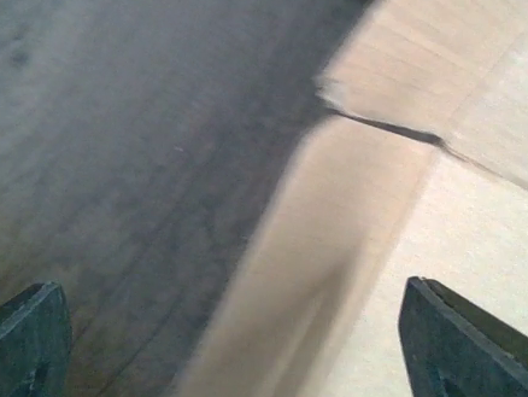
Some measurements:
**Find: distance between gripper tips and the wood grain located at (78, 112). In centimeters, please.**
The fingertips are 20.9 centimeters from the wood grain located at (78, 112).

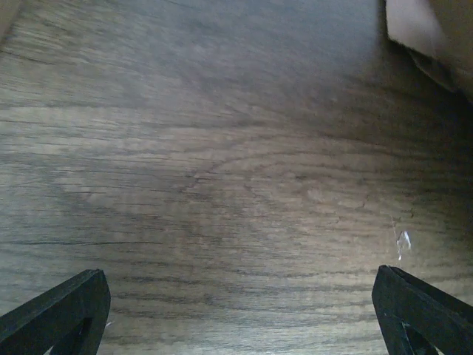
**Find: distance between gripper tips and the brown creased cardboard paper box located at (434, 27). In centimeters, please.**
The fingertips are 36.2 centimeters from the brown creased cardboard paper box located at (434, 27).

